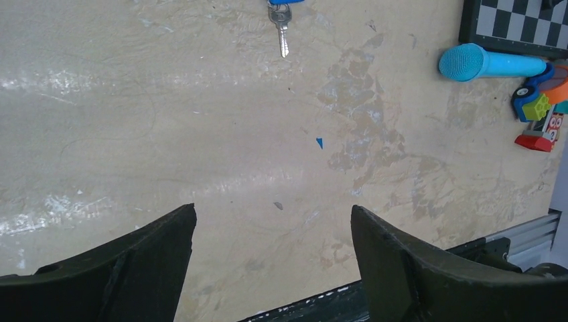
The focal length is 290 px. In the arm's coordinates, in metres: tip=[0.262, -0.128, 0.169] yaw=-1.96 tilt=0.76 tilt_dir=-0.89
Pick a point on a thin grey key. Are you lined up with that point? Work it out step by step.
Thin grey key: pixel (280, 13)
Spot straight below the gripper: (211, 158)
Error right in the image ≈ 0.072 m
Error up in the image ≈ 0.144 m
Image right, in the arm's axes = (cos(yaw), sin(yaw)) = (cos(-1.96), sin(-1.96)) = (-0.379, -0.925)
Image up, in the arm's axes = (-sin(yaw), cos(yaw)) = (0.925, -0.379)
Move = error right × image right + error up × image up = 0.072 × (-0.379, -0.925) + 0.144 × (0.925, -0.379) = (0.106, -0.121) m
New position = tip + move = (0.262, -0.128) + (0.106, -0.121) = (0.368, -0.249) m
Length of the move = √(0.106² + (-0.121)²) = 0.161 m
Lined up (within 0.02 m)? 0.161 ≥ 0.02, so no
